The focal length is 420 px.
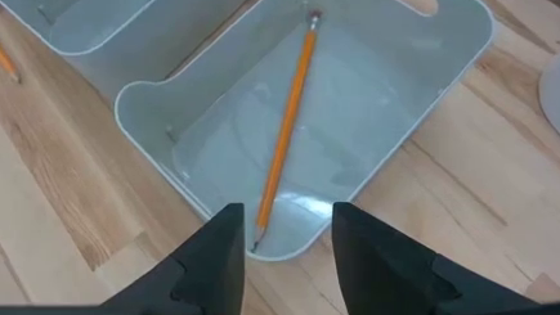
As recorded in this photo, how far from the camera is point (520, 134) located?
0.30 meters

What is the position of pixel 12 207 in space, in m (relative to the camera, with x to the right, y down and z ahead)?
(-0.199, 0.038, 0.296)

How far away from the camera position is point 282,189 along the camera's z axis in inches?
11.44

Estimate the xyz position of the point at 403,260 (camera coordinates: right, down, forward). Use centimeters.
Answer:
(2.1, 1.8, 7.4)

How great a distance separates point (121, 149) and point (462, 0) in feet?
0.82

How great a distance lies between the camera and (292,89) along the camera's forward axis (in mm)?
311

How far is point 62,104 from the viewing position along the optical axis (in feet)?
1.07

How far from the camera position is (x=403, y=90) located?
313mm

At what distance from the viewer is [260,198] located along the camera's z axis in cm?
28.9

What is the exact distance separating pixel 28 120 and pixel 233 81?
0.17 meters

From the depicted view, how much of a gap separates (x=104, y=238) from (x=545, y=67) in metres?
0.34

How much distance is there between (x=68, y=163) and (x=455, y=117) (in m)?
0.29

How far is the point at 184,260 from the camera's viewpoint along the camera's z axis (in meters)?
0.07

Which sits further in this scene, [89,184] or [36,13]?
[36,13]

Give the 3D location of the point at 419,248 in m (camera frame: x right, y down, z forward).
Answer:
(0.025, 0.017, 0.080)

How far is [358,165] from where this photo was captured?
0.29m

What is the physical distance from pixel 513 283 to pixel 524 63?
0.528 feet

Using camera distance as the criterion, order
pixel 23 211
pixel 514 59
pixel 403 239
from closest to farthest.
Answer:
pixel 403 239
pixel 23 211
pixel 514 59

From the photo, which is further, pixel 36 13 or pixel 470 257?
pixel 36 13

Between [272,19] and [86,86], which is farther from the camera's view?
[86,86]

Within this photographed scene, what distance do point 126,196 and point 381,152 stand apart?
0.18 metres

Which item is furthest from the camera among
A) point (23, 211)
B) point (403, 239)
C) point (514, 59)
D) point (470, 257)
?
point (514, 59)

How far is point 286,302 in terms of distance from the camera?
0.27 metres
